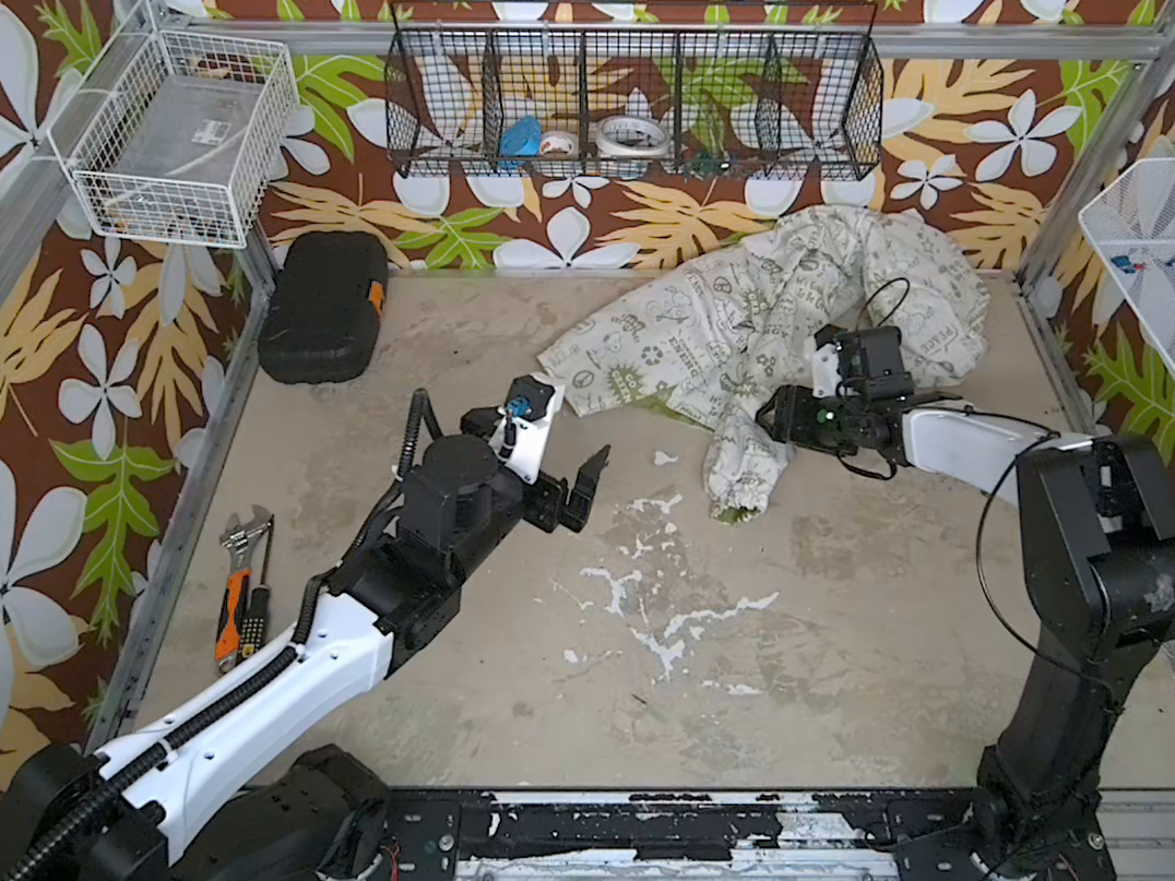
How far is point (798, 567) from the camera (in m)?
0.938
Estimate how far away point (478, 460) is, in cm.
61.2
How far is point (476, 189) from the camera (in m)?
1.153
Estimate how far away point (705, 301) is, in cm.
110.1
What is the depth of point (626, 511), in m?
0.982
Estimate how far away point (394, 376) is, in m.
1.117
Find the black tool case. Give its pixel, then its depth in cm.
(328, 298), 114.4 cm
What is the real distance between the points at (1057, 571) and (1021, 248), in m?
0.851
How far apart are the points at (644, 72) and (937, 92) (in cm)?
38.4
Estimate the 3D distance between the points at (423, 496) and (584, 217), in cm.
69.3
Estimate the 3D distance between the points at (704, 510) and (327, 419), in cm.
51.5
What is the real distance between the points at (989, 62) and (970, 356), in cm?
37.3
